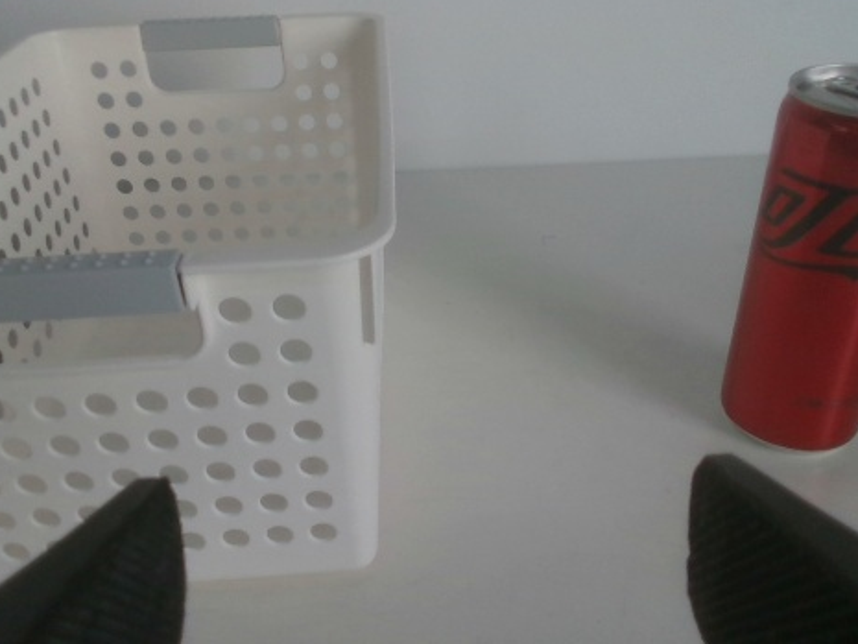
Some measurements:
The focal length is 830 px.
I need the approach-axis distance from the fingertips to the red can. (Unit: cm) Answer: 17.6 cm
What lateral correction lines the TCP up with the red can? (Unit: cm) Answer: 14.1 cm right
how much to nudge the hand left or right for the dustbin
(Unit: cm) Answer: 8.4 cm left
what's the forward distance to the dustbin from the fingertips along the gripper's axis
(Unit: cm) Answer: 11.2 cm
